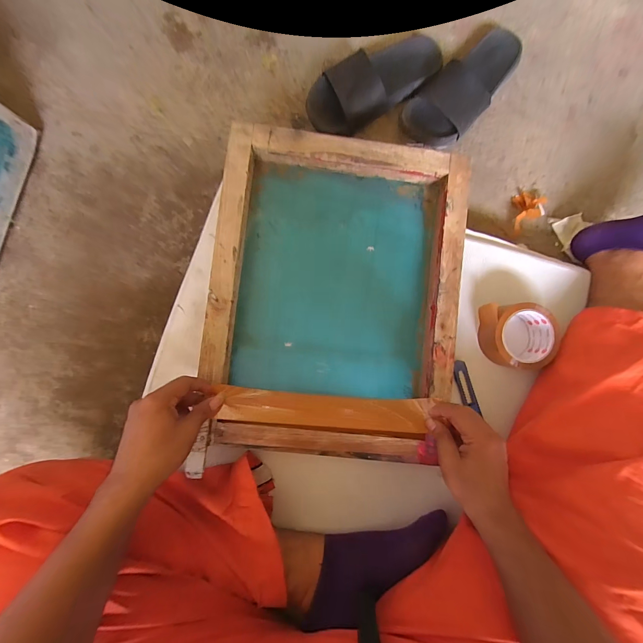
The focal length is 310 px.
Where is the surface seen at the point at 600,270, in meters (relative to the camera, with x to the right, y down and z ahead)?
(0.463, -0.085, 0.507)

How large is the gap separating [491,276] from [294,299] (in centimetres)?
32.9

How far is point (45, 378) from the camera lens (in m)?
0.516

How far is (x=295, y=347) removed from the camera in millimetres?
485

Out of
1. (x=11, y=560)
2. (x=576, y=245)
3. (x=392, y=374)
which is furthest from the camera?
(x=576, y=245)

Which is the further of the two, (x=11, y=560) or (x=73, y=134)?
(x=73, y=134)

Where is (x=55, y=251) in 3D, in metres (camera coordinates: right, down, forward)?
(-0.456, -0.120, 0.524)

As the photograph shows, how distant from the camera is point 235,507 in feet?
1.322

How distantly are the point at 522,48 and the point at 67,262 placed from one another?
3.004 ft

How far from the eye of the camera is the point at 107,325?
0.523 metres

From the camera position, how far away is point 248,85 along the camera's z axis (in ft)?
1.836

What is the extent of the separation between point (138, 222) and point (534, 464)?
719mm

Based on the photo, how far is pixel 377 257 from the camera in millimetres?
499

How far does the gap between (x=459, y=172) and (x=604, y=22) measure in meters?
0.519

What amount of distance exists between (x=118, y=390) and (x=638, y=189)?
3.427 ft

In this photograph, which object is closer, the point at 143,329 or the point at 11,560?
the point at 11,560

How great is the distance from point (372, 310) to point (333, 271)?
0.089 meters

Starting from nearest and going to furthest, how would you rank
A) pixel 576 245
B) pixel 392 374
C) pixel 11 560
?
pixel 11 560 → pixel 392 374 → pixel 576 245

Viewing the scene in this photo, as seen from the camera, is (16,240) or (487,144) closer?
(16,240)

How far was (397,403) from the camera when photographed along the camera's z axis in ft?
1.468

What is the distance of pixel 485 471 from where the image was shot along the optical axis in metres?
0.345

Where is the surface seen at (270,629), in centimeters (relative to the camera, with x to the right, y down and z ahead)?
(-6.3, 38.0, 37.7)

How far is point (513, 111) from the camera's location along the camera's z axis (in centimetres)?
59.1
